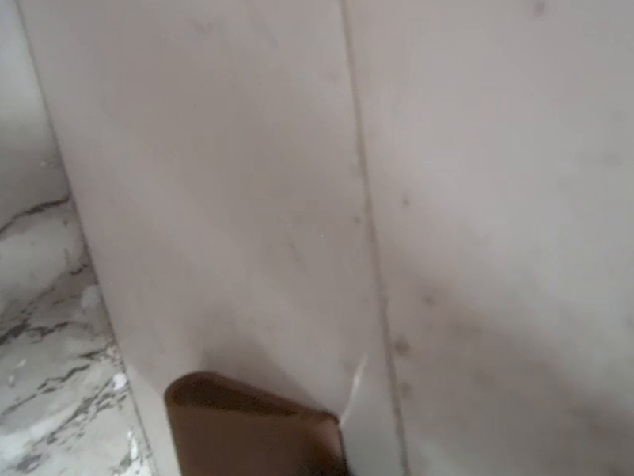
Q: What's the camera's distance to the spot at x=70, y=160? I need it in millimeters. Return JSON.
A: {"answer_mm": 112}
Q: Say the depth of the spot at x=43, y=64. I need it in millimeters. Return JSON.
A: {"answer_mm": 105}
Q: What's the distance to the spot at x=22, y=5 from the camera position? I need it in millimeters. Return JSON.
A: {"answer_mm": 102}
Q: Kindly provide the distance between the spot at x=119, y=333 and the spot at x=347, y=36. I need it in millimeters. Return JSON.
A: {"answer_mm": 93}
